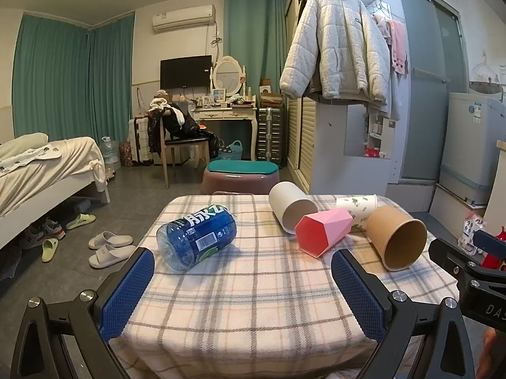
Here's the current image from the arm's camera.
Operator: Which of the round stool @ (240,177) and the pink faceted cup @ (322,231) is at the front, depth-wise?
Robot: pink faceted cup
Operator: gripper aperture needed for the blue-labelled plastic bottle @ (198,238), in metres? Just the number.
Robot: 0.066
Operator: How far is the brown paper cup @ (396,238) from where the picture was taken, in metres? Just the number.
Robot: 0.304
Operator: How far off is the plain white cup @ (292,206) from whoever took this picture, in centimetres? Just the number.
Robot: 35.5
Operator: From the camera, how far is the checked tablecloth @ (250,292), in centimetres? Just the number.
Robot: 25.2
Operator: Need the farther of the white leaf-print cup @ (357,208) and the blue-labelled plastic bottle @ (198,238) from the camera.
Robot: white leaf-print cup
